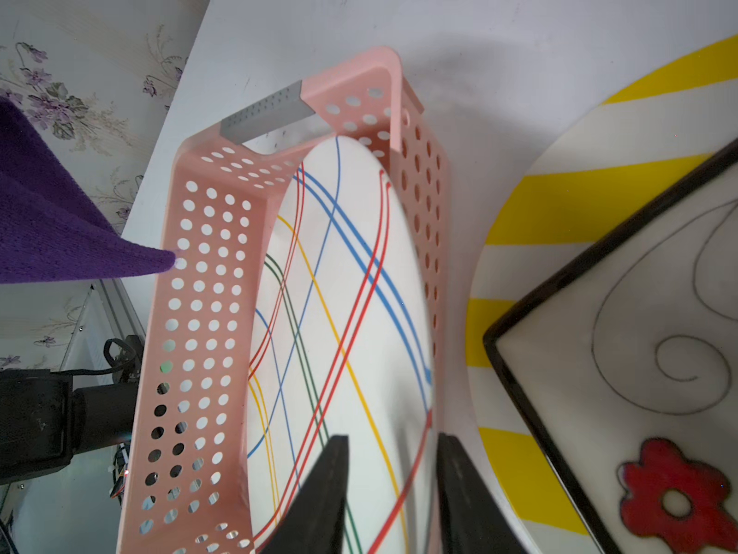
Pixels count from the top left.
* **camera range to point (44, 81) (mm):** 446
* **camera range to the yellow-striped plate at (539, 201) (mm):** 163
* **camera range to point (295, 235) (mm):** 193
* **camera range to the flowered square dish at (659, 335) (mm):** 132
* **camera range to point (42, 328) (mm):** 585
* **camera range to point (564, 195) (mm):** 156
